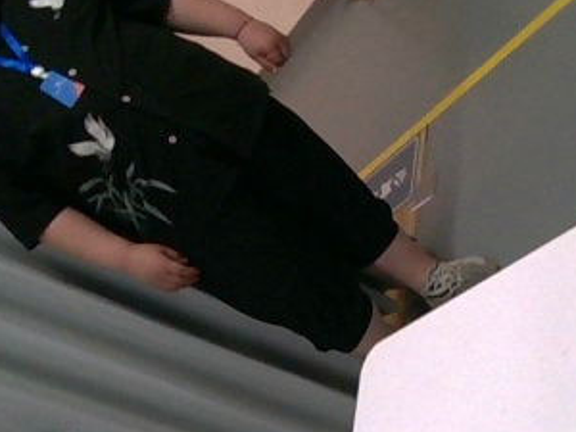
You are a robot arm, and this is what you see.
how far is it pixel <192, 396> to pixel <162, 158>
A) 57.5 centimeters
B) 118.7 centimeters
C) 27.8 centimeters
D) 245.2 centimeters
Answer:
A) 57.5 centimeters
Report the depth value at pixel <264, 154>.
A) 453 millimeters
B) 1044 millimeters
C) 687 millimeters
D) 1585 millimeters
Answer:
D) 1585 millimeters
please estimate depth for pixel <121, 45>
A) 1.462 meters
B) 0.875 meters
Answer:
A) 1.462 meters
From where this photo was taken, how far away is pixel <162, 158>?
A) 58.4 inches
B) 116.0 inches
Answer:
A) 58.4 inches
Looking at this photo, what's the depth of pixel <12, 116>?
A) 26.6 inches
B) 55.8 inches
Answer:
B) 55.8 inches
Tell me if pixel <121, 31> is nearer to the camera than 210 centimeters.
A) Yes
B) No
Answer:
A) Yes
